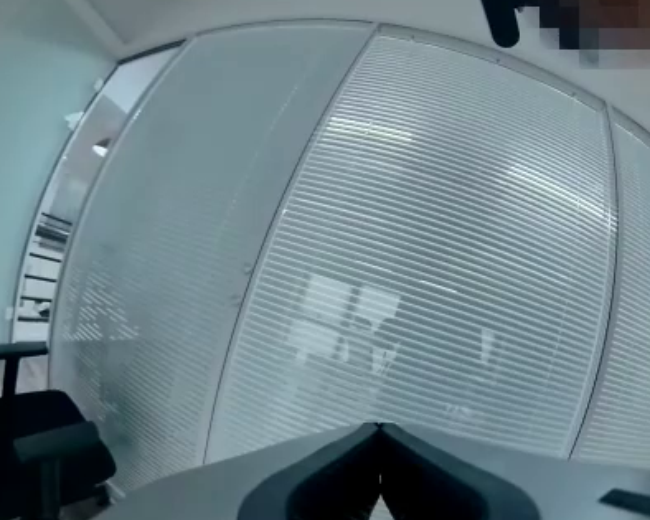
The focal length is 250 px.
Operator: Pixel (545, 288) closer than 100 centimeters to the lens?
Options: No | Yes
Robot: Yes
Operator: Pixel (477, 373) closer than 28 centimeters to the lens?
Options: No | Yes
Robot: No
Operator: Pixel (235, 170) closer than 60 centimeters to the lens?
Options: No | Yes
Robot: No
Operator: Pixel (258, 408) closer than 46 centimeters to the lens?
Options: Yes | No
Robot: No
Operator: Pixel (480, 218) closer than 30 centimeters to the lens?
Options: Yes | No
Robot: No
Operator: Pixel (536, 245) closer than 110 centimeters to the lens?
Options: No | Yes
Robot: Yes
